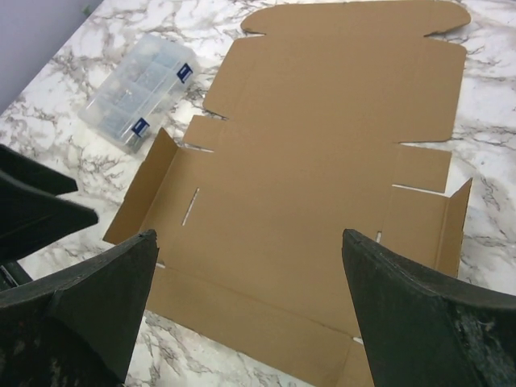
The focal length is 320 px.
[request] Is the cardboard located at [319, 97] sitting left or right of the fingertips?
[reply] Right
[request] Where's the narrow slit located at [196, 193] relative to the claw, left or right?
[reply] Left
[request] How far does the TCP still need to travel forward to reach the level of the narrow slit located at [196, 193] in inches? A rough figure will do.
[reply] 9 in
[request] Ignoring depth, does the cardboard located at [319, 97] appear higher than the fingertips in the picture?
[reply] Yes
